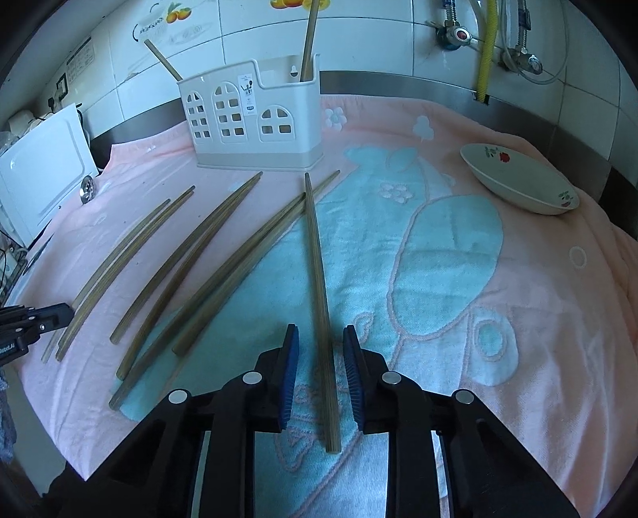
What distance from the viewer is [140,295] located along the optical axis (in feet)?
0.50

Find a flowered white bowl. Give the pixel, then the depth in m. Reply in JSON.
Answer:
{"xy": [518, 183], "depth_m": 0.244}

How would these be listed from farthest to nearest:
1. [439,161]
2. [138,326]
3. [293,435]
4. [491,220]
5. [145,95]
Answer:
[145,95]
[439,161]
[491,220]
[138,326]
[293,435]

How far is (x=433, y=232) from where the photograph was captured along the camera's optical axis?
0.18 meters

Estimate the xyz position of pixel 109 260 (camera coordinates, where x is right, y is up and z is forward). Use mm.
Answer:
(-217, 11, 187)

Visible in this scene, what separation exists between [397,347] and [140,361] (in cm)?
15.6

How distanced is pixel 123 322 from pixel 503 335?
0.856 feet

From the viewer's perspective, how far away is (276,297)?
0.15 meters

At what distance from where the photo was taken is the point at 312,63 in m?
0.20

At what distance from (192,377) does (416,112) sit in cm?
43.3

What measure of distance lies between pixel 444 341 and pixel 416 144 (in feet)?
1.07

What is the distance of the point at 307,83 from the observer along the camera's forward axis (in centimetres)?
20.1

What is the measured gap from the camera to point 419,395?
66 millimetres

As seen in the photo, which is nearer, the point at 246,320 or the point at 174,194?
the point at 246,320

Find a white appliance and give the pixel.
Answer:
(36,171)

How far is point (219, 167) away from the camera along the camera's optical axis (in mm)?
299

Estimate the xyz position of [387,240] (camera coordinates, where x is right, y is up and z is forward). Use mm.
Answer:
(52, 23, 180)

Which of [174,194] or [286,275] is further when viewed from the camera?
[174,194]

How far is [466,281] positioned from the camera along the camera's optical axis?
14.8 centimetres

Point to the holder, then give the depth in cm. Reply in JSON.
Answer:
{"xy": [255, 120], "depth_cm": 23.6}
